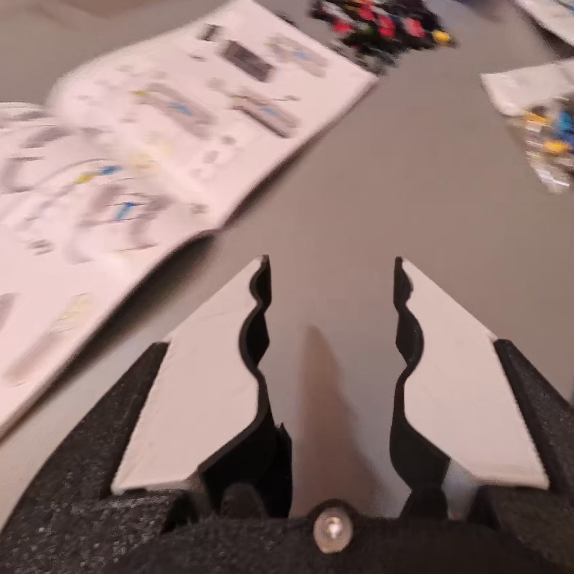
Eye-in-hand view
**Question:** the depth at the spot at (458, 164)?
[A] 10.5 inches [B] 5.2 inches [C] 14.9 inches [D] 7.3 inches
**Answer:** [A] 10.5 inches

**Question:** is the spot at (330, 264) more distant from the lens than the spot at (459, 408)
[A] No [B] Yes
**Answer:** [B] Yes

**Question:** closer one? the spot at (227, 213) / the spot at (286, 92)
[A] the spot at (286, 92) [B] the spot at (227, 213)
**Answer:** [B] the spot at (227, 213)

**Question:** Estimate the real-world distance between the spot at (261, 96) and the spot at (286, 92).
[A] 1.7 inches [B] 0.8 inches [C] 0.4 inches
**Answer:** [B] 0.8 inches

**Question:** Which lies at the greater depth: the spot at (506, 320) or the spot at (261, 96)?
[A] the spot at (261, 96) [B] the spot at (506, 320)
**Answer:** [A] the spot at (261, 96)

**Question:** I need the actual distance from the spot at (506, 320) to the spot at (227, 213), not the on-screen one.
[A] 13.4 inches [B] 7.4 inches
**Answer:** [B] 7.4 inches

